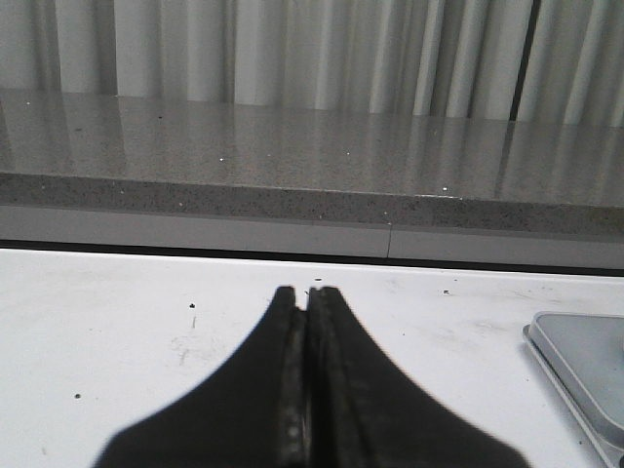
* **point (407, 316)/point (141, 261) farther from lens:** Point (141, 261).
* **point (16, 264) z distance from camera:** 548 mm.
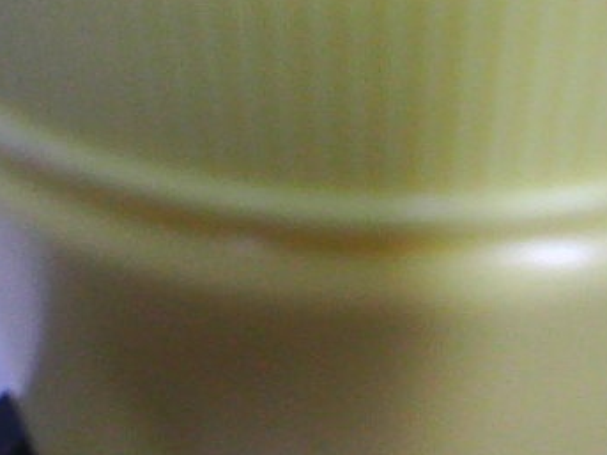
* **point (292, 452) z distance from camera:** 54 mm.
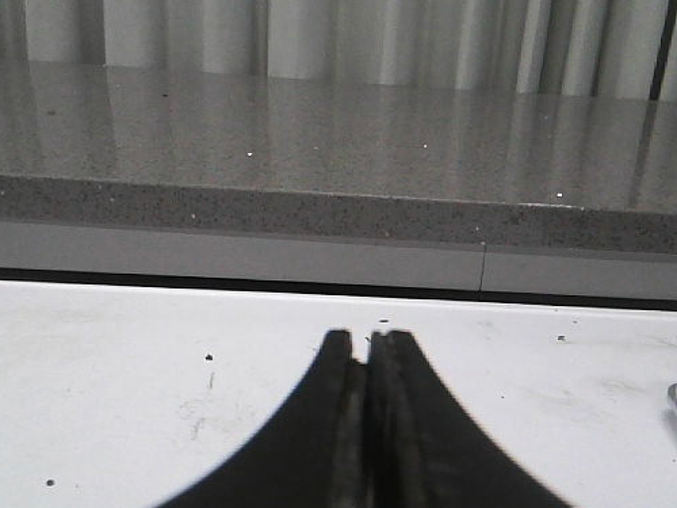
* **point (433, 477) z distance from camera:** 73 mm.
